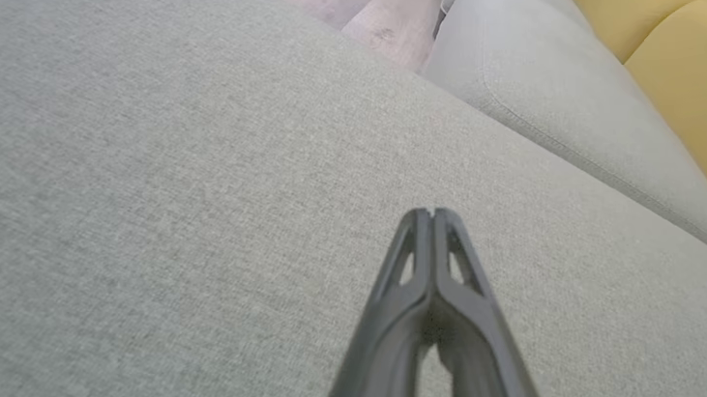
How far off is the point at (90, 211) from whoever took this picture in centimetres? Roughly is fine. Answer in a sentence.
From the viewpoint of this photo, the point at (90, 211) is 19 cm away.

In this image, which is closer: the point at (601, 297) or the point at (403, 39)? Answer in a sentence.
Looking at the point at (601, 297) and the point at (403, 39), what sits nearer the lens is the point at (601, 297).

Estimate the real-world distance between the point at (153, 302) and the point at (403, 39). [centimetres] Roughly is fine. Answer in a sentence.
The point at (153, 302) and the point at (403, 39) sit about 158 cm from each other.

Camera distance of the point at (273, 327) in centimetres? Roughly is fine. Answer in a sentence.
The depth of the point at (273, 327) is 18 cm.

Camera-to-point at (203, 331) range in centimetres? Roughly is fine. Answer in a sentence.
The camera is separated from the point at (203, 331) by 17 cm.

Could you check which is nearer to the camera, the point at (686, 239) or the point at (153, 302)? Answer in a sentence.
Between the point at (686, 239) and the point at (153, 302), the lens is nearest to the point at (153, 302).

